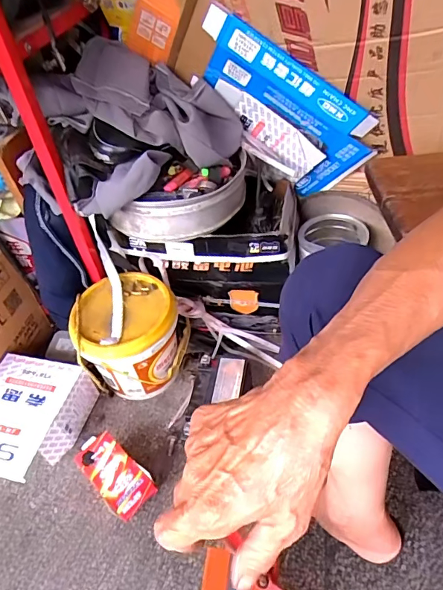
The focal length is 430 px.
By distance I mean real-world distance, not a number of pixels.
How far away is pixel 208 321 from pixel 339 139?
38.5cm

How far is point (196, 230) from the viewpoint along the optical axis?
0.695 m

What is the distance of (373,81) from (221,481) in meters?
0.556

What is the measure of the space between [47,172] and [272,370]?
49.5cm

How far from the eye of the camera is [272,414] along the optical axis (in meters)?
0.249

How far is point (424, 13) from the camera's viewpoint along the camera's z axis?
1.595ft

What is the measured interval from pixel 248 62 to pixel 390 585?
28.65 inches

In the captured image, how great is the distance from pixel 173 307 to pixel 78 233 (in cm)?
19.5

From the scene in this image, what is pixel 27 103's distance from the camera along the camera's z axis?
21.60 inches

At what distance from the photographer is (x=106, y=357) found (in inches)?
26.07

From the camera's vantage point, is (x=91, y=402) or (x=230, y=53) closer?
(x=230, y=53)

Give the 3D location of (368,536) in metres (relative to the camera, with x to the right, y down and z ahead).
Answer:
(0.172, 0.283, 0.508)

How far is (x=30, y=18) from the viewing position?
20.80 inches

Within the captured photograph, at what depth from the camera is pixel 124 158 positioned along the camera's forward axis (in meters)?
0.634

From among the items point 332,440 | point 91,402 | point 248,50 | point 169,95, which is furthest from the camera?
point 91,402

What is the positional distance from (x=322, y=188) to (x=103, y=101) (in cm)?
41.4

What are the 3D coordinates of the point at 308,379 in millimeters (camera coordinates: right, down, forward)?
(51, 49, 251)

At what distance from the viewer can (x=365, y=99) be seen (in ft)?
1.995

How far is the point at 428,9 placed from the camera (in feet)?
1.578

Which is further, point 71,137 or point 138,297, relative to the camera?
point 138,297

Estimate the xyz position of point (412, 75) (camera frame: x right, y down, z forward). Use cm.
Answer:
(24.7, -28.4, 55.9)

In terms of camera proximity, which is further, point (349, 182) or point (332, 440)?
point (349, 182)

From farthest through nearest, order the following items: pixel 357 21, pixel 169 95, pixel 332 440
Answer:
1. pixel 169 95
2. pixel 357 21
3. pixel 332 440
